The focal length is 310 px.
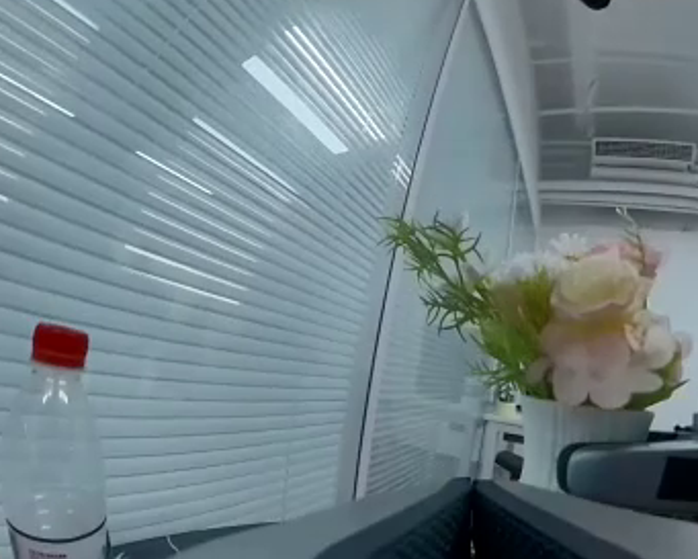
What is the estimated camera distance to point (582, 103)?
6.483 feet

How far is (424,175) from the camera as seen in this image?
2.674 feet

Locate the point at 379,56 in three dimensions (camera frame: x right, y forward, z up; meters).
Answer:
(0.033, 0.650, 0.502)

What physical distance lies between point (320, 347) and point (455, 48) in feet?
3.33

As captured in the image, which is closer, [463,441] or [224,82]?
[224,82]

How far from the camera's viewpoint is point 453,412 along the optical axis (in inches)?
40.65

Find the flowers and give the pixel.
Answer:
(582, 330)

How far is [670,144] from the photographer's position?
1456 millimetres

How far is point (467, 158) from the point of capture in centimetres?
107.1

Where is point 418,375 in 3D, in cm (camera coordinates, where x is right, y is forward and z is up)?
(18.4, 82.5, -26.8)

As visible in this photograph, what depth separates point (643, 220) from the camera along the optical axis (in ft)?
6.74

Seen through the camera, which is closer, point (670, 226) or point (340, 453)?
point (340, 453)

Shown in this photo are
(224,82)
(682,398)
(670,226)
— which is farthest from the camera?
(670,226)

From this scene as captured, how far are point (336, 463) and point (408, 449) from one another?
28.1 cm

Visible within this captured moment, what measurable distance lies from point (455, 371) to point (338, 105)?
906 mm

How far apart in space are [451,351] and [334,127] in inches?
30.46

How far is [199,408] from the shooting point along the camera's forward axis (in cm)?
40.5

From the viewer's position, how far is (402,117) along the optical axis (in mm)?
732
